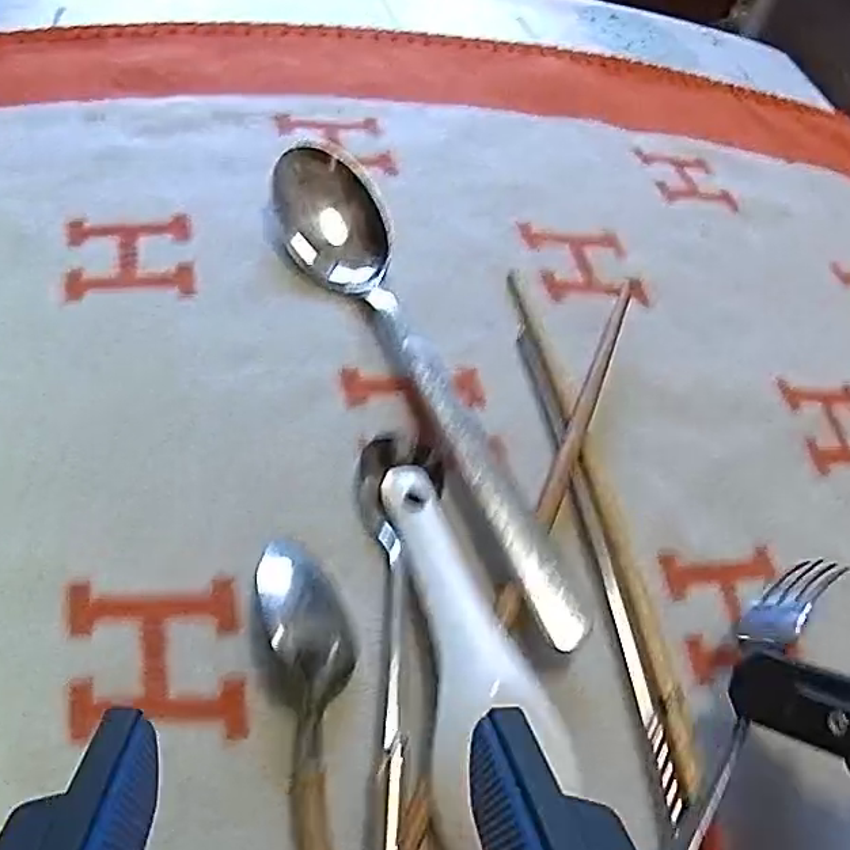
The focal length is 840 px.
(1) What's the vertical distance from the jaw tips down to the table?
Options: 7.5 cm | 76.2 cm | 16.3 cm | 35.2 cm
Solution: 7.5 cm
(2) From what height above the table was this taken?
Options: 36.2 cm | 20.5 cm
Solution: 20.5 cm
